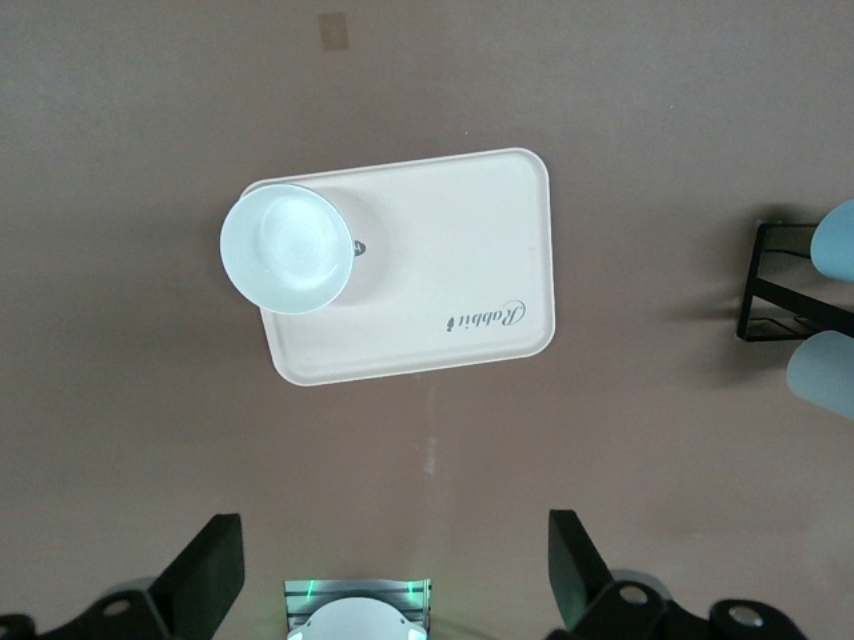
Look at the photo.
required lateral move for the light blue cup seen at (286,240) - left
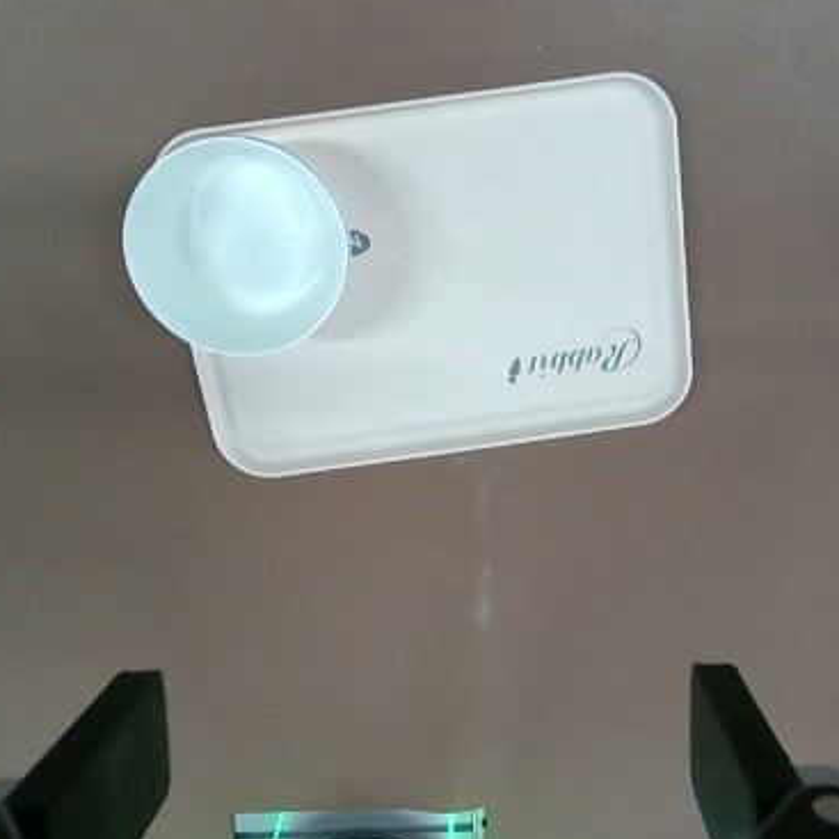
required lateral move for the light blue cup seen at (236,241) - left
